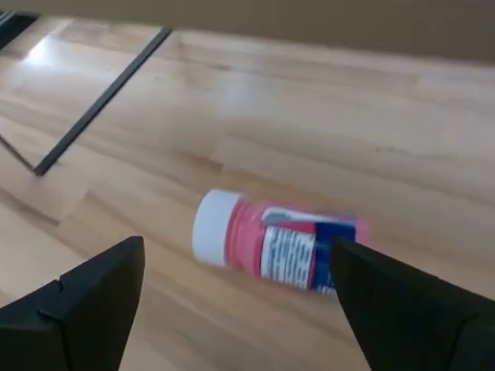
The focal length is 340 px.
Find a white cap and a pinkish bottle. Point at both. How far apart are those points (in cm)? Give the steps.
White cap: at (218, 203), depth ≈ 17.6 cm
Pinkish bottle: at (263, 237), depth ≈ 15.9 cm
Difference in the image plane ≈ 2.5 cm
Depth difference = 17.6 - 15.9 = 1.7 cm
Total distance = √(difference in the image plane² + depth difference²) = √(2.5² + 1.7²) = 3.0 cm
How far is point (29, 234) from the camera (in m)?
0.237
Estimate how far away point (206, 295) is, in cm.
18.4
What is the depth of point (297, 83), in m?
0.260
